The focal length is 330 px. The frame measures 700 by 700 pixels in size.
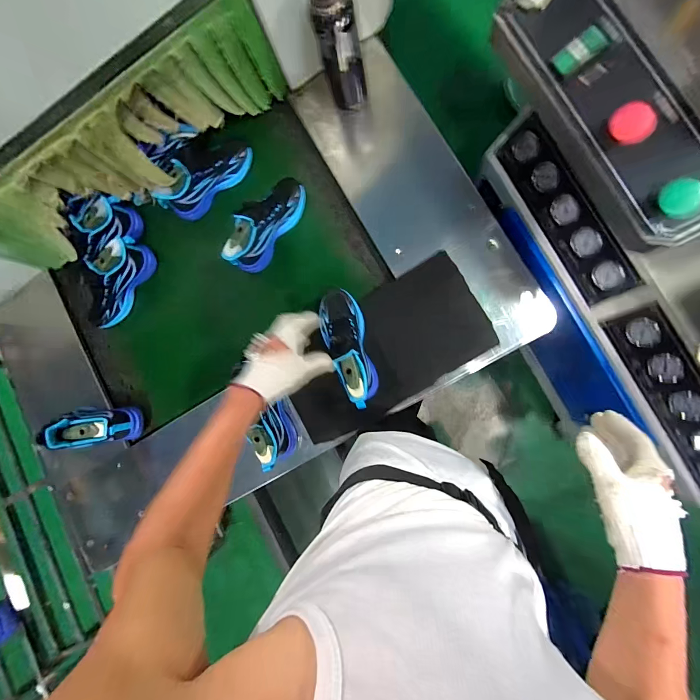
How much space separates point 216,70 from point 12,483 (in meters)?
1.304

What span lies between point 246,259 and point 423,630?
0.700 metres

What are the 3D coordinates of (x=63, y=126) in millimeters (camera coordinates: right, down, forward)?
(-532, -415, 606)

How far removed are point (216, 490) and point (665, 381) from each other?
2.716ft

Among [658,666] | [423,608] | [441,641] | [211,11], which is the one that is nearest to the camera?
[441,641]

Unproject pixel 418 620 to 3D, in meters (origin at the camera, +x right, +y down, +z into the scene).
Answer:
(0.044, 0.176, 0.212)

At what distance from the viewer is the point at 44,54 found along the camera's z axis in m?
0.612

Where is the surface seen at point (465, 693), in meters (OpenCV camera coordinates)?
(0.062, 0.184, 0.175)

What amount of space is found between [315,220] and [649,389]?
81.5 cm

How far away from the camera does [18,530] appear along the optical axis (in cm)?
96.0

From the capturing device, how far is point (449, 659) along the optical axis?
192 millimetres

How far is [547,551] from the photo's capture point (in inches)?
46.86

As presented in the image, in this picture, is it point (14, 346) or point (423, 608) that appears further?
point (14, 346)

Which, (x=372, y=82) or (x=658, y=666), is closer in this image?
(x=658, y=666)

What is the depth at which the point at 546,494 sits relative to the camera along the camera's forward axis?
1.223 metres

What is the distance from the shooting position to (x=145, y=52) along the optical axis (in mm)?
580

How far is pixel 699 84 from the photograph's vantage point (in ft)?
1.304

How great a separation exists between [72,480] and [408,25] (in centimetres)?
210.2

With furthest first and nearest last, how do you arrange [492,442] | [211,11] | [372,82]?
1. [492,442]
2. [372,82]
3. [211,11]

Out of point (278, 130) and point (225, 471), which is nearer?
point (225, 471)

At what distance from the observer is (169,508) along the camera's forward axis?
34.8 centimetres

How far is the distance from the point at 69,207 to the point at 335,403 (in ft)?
2.473

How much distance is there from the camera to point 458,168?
697 mm
